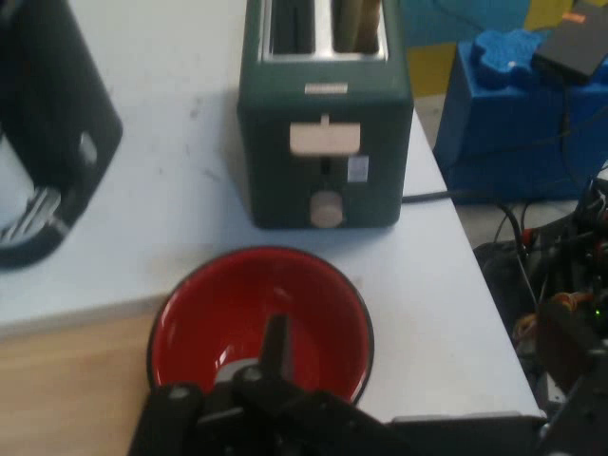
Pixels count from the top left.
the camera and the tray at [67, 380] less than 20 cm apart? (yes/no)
no
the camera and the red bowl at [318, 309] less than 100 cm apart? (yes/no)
yes
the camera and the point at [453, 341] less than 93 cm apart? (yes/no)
yes
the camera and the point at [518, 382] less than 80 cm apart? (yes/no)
yes
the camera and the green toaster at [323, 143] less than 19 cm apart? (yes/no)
no
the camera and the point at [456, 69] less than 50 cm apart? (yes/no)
no
